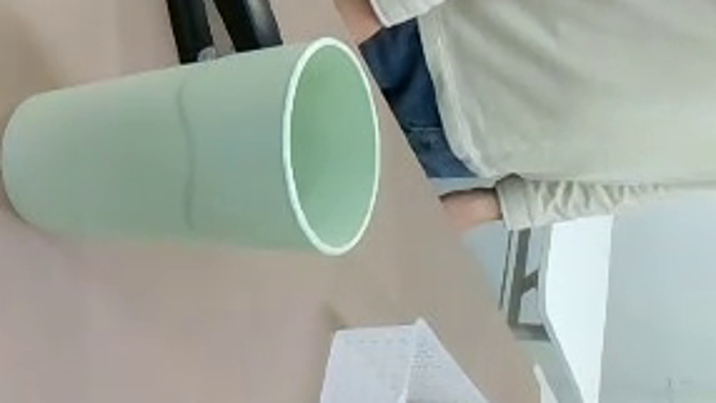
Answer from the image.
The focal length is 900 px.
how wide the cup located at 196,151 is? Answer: Approximately 7.3cm.
